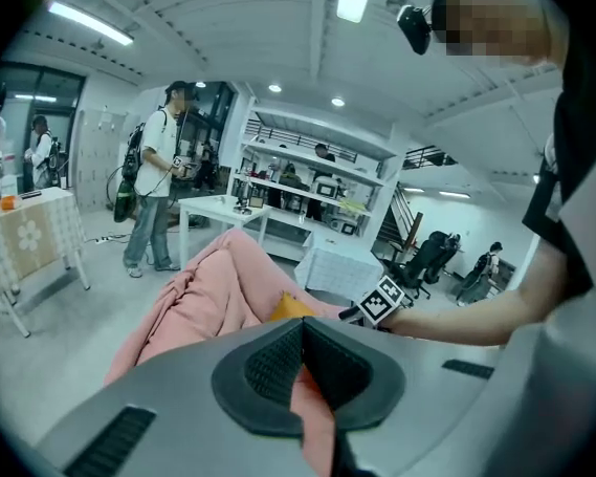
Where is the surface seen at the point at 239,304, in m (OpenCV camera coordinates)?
(-0.157, 0.175, 0.388)

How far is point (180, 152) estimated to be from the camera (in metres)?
3.532

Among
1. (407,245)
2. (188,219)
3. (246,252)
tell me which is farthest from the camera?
(407,245)

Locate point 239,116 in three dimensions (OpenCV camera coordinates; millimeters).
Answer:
(-1907, -3951, 4259)

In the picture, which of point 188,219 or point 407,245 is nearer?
point 188,219

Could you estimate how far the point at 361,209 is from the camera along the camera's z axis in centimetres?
181.4

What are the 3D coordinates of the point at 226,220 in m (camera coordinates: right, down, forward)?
(-0.517, -0.131, 1.092)

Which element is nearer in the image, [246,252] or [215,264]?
[215,264]

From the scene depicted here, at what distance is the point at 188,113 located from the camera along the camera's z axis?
3.226 metres

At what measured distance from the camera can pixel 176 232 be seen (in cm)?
205.0

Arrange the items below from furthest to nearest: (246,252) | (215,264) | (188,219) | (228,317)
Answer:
(188,219)
(246,252)
(215,264)
(228,317)

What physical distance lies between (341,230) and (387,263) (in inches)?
32.61

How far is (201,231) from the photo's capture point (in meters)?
2.285

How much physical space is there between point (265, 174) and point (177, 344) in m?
2.215

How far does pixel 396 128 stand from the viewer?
6.391 ft

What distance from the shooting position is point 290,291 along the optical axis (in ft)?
1.969

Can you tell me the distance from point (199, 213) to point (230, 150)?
462.4cm

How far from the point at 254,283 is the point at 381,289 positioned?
39.0 centimetres

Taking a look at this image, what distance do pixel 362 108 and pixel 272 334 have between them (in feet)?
10.864

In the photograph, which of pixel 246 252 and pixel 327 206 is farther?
pixel 327 206

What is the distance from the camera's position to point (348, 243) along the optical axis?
164.4cm

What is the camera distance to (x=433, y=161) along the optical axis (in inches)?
140.92

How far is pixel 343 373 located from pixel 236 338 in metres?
0.061
